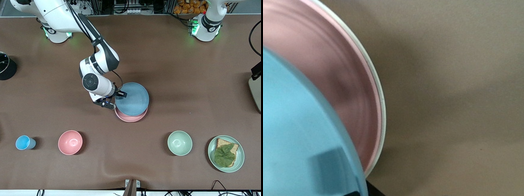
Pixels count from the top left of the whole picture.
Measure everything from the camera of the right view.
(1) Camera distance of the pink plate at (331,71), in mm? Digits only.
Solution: 182
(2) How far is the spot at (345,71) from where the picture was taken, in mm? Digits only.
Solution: 180
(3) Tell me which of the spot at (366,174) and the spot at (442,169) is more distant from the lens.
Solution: spot at (442,169)
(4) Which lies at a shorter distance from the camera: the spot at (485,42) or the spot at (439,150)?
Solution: spot at (485,42)
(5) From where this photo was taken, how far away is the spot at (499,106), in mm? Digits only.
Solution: 188
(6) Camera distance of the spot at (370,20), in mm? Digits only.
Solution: 173
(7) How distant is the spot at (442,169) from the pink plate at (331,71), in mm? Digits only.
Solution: 133
